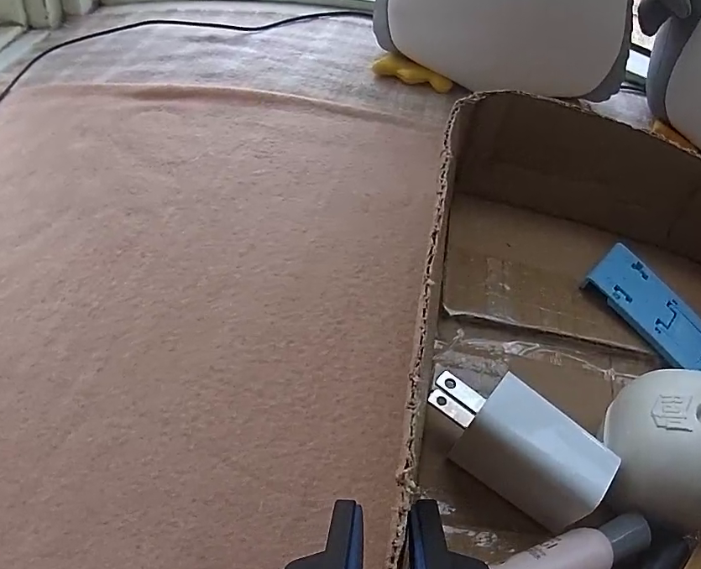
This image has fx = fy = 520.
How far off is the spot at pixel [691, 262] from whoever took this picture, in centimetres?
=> 24.0 cm
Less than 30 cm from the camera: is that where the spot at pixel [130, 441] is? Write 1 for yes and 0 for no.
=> 1
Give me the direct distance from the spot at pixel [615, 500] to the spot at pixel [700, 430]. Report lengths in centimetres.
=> 3.7 cm
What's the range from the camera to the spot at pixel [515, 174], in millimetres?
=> 238 mm
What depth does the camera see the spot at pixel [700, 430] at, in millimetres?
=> 127 mm
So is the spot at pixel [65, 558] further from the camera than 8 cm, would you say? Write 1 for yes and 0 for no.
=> 1
